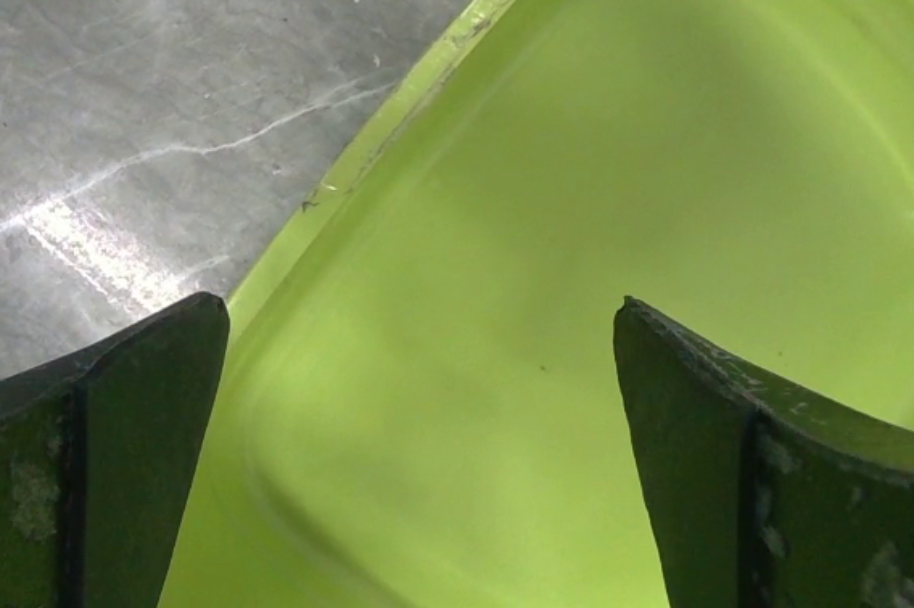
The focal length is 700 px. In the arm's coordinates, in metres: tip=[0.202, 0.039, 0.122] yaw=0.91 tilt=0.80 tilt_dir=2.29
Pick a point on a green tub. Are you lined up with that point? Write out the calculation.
Green tub: at (761, 116)
Going straight down, the gripper lands at: (371, 241)
Gap right in the image ≈ 0.157 m
Gap up in the image ≈ 0.050 m
Image right, in the arm's axes = (cos(yaw), sin(yaw)) = (cos(0.91), sin(0.91)) = (0.614, 0.790)
Image up, in the arm's axes = (-sin(yaw), cos(yaw)) = (-0.790, 0.614)
Move = gap right × image right + gap up × image up = 0.157 × (0.614, 0.790) + 0.050 × (-0.790, 0.614) = (0.057, 0.155) m
Target = tip + move = (0.202, 0.039) + (0.057, 0.155) = (0.259, 0.194) m
Length of the move = √(0.057² + 0.155²) = 0.165 m
Lined up (within 0.02 m)? 0.165 ≥ 0.02, so no
